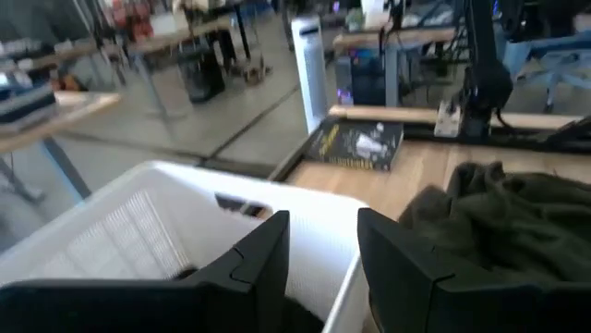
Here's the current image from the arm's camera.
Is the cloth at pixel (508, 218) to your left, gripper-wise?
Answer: No
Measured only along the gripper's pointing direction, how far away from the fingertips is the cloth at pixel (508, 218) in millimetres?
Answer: Roughly 190 mm
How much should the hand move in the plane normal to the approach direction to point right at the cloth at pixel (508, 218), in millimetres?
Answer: Right by 219 mm and down by 105 mm
